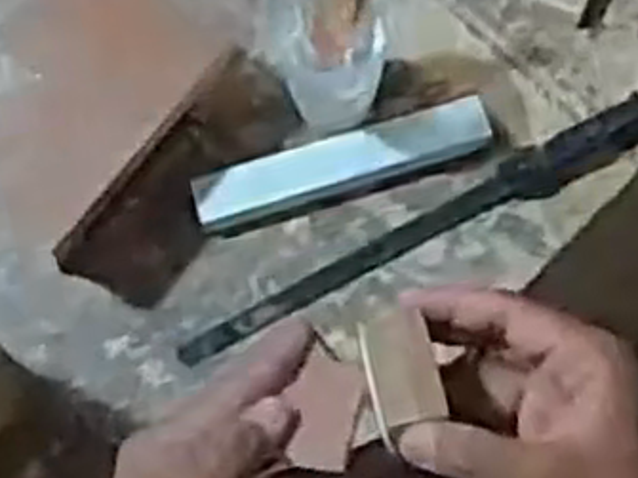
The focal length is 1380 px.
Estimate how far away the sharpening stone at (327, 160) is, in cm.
74.7
